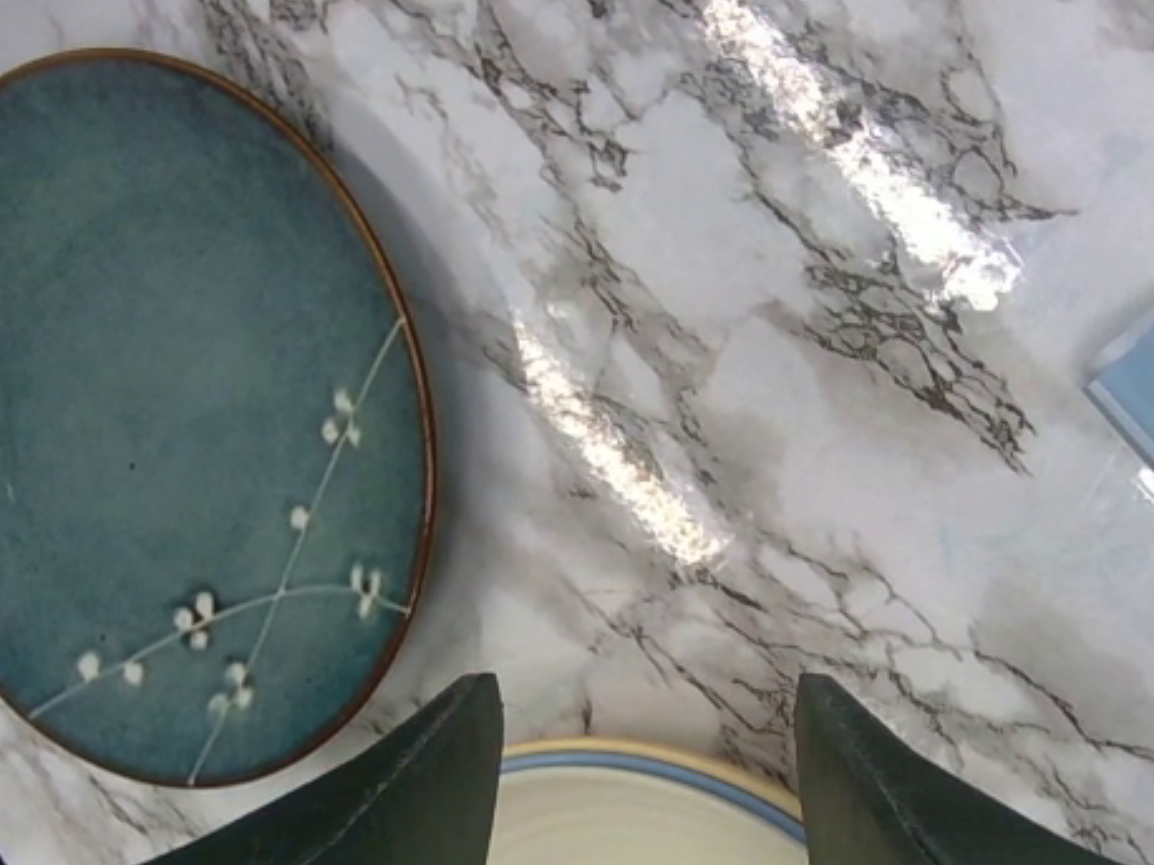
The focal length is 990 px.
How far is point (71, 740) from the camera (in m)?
0.32
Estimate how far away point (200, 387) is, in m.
0.30
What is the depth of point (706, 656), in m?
0.27
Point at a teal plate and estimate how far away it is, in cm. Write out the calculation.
Location: (154, 409)
Edges: (61, 57), (242, 779)
Size in pixels = sqrt((242 - 61)^2 + (779 - 57)^2) = 744 px
Real size ≈ 20.9 cm
Distance from the camera = focal length * real size / size in pixels = 990 * 20.9 / 744 = 27.8 cm
